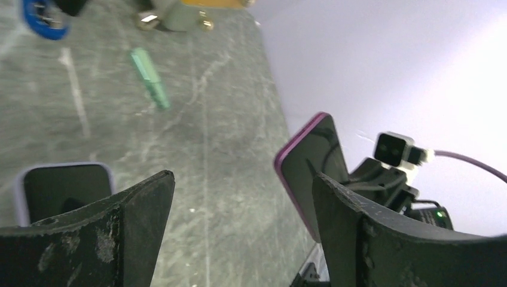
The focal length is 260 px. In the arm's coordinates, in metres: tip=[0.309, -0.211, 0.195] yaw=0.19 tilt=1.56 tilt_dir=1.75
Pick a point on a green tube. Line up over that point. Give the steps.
Green tube: pixel (144, 67)
Spot straight below the gripper: (75, 231)
Offset right in the image ≈ -0.013 m, after correcting for the viewing angle (in raw pixels, the point is right of the landing spot)
Offset up in the image ≈ 0.208 m
Image right, in the arm's axes = (cos(yaw), sin(yaw)) = (cos(0.19), sin(0.19)) = (0.982, 0.189)
Image up, in the arm's axes = (-sin(yaw), cos(yaw)) = (-0.189, 0.982)
Move = offset right × image right + offset up × image up = -0.013 × (0.982, 0.189) + 0.208 × (-0.189, 0.982) = (-0.052, 0.202) m
Goal = tip + move = (0.309, -0.211) + (-0.052, 0.202) = (0.257, -0.009) m
Length of the move = √((-0.052)² + 0.202²) = 0.209 m
Already lined up (within 0.02 m)? 0.209 ≥ 0.02, so no
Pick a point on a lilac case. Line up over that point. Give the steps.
Lilac case: pixel (321, 116)
Spot straight below the gripper: (75, 231)
Offset right in the image ≈ 0.060 m
Offset up in the image ≈ 0.078 m
Image right, in the arm's axes = (cos(yaw), sin(yaw)) = (cos(0.19), sin(0.19)) = (0.982, 0.189)
Image up, in the arm's axes = (-sin(yaw), cos(yaw)) = (-0.189, 0.982)
Move = offset right × image right + offset up × image up = 0.060 × (0.982, 0.189) + 0.078 × (-0.189, 0.982) = (0.044, 0.088) m
Goal = tip + move = (0.309, -0.211) + (0.044, 0.088) = (0.353, -0.123) m
Length of the move = √(0.044² + 0.088²) = 0.098 m
Already lined up (within 0.02 m)? 0.098 ≥ 0.02, so no
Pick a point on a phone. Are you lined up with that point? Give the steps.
Phone: pixel (310, 155)
Spot straight below the gripper: (75, 231)
Offset right in the image ≈ 0.077 m
Offset up in the image ≈ 0.055 m
Image right, in the arm's axes = (cos(yaw), sin(yaw)) = (cos(0.19), sin(0.19)) = (0.982, 0.189)
Image up, in the arm's axes = (-sin(yaw), cos(yaw)) = (-0.189, 0.982)
Move = offset right × image right + offset up × image up = 0.077 × (0.982, 0.189) + 0.055 × (-0.189, 0.982) = (0.065, 0.069) m
Goal = tip + move = (0.309, -0.211) + (0.065, 0.069) = (0.374, -0.142) m
Length of the move = √(0.065² + 0.069²) = 0.095 m
Lined up (within 0.02 m)? 0.095 ≥ 0.02, so no
